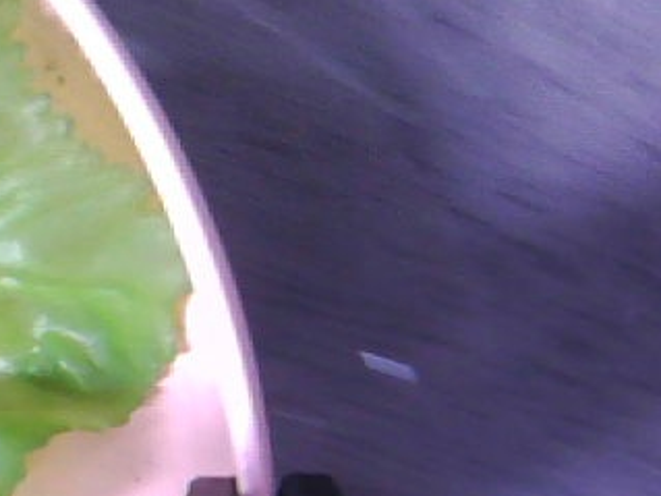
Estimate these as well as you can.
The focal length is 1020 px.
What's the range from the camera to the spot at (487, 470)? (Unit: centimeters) 17.1
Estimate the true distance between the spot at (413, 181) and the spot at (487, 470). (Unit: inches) 1.9
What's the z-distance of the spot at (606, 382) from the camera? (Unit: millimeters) 166
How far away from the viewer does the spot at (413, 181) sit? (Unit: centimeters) 17.1
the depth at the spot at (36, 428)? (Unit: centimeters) 12.2
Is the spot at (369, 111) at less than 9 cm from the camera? No.
